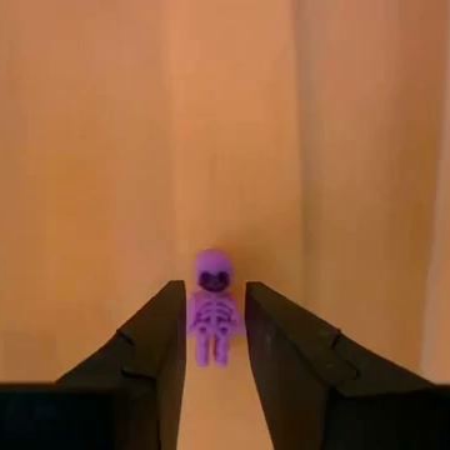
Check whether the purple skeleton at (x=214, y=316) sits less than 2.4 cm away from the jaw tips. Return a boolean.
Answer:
True
